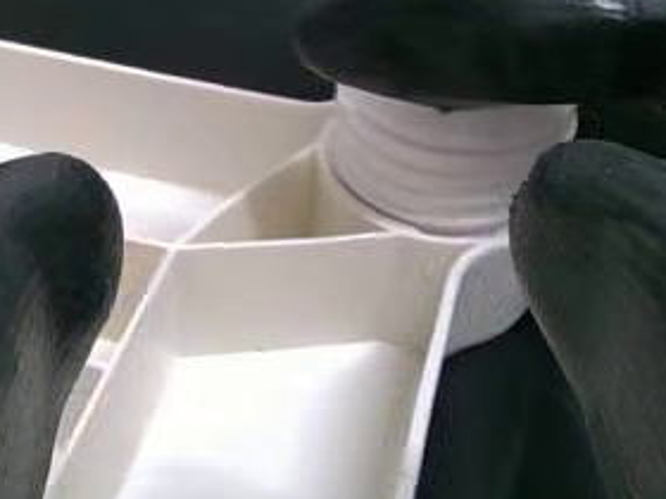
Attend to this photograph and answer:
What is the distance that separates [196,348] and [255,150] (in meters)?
0.060

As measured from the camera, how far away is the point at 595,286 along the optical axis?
0.086m

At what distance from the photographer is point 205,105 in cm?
23.6

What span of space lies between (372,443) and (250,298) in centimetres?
3.7

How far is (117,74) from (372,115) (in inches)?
3.17

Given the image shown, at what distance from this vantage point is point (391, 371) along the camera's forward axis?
20.2 cm

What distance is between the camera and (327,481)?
182mm

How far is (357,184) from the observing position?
203 millimetres

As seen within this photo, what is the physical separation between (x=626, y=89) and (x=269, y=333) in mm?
87

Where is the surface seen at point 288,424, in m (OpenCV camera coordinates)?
(-0.009, 0.034, 0.191)

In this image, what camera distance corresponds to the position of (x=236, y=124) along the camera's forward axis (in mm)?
237

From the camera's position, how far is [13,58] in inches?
9.91

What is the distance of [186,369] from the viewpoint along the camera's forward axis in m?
0.200

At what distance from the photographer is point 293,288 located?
0.649 ft

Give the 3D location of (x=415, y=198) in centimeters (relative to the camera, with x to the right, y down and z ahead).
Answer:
(1.6, -1.1, 19.6)

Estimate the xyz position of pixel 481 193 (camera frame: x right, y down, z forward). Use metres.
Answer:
(0.029, -0.011, 0.193)
